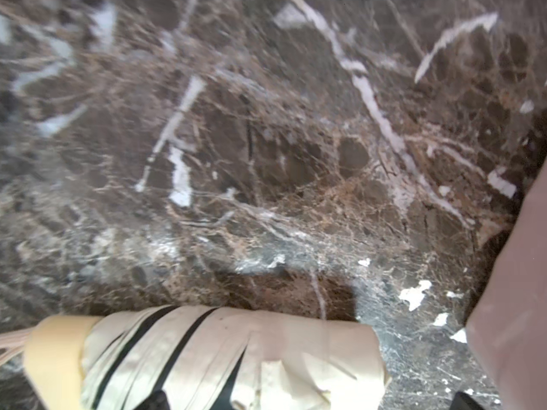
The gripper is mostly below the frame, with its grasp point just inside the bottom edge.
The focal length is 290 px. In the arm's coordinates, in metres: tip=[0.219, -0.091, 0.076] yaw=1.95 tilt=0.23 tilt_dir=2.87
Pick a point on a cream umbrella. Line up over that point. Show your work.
Cream umbrella: at (285, 365)
Going straight down, the gripper lands at: (299, 353)
Offset right in the picture ≈ -0.006 m
Offset up in the picture ≈ -0.003 m
Picture right, in the arm's axes = (cos(yaw), sin(yaw)) = (cos(1.95), sin(1.95)) = (-0.370, 0.929)
Picture up, in the arm's axes = (-sin(yaw), cos(yaw)) = (-0.929, -0.370)
Move = offset right × picture right + offset up × picture up = -0.006 × (-0.370, 0.929) + (-0.003) × (-0.929, -0.370) = (0.005, -0.004) m
Goal = tip + move = (0.219, -0.091) + (0.005, -0.004) = (0.224, -0.095) m
Distance to move = √(0.005² + (-0.004)²) = 0.006 m
Already lined up (within 0.02 m)? 0.006 < 0.02, so yes
